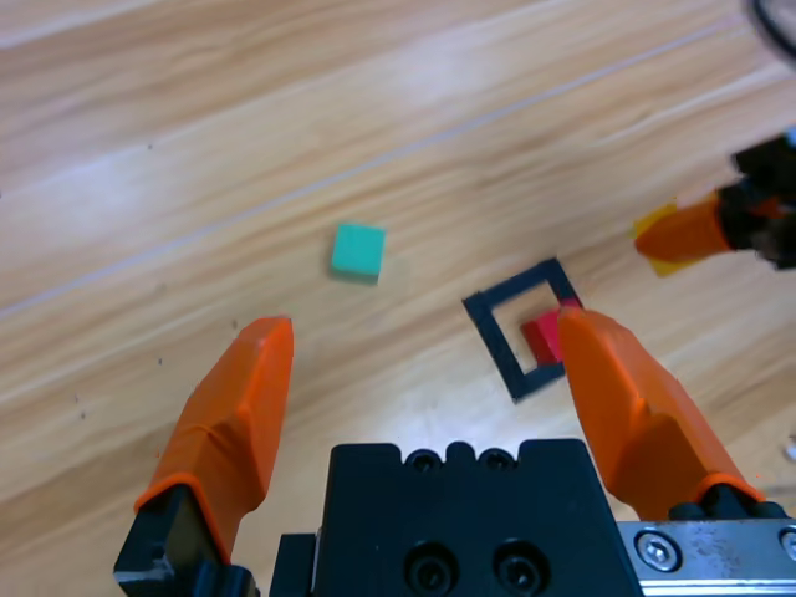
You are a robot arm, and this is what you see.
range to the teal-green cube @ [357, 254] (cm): 40.2
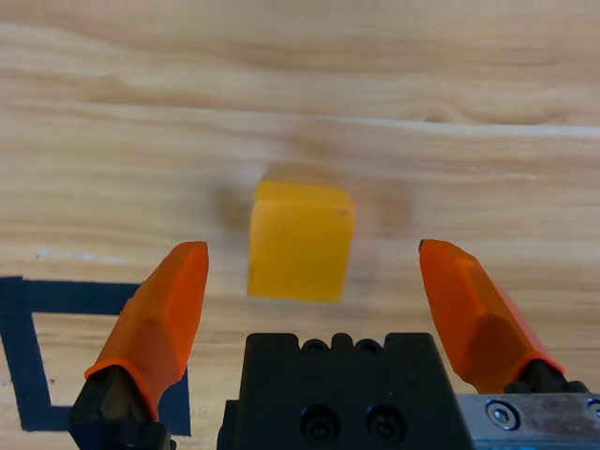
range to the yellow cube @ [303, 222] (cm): 13.8
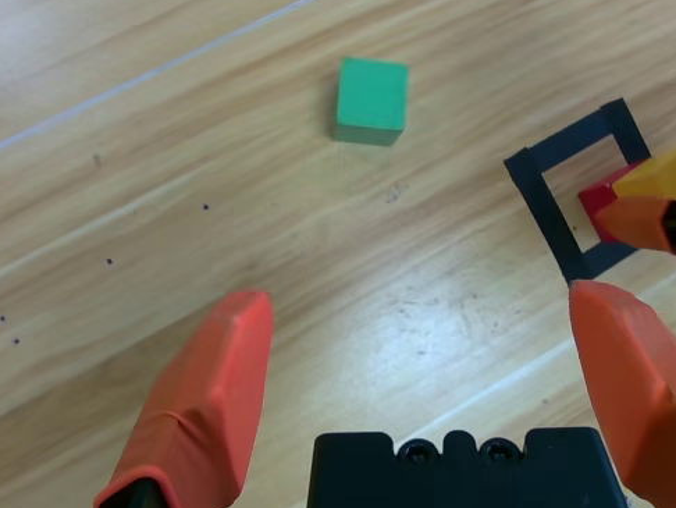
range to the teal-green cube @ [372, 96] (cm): 32.2
